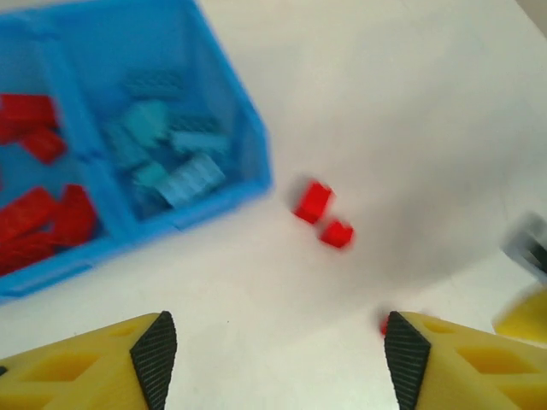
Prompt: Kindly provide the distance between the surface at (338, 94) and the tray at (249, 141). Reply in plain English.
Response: About 21 cm, straight-line.

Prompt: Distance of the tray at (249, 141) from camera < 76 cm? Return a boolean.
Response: True

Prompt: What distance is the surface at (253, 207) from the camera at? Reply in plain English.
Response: It's about 40 cm away.

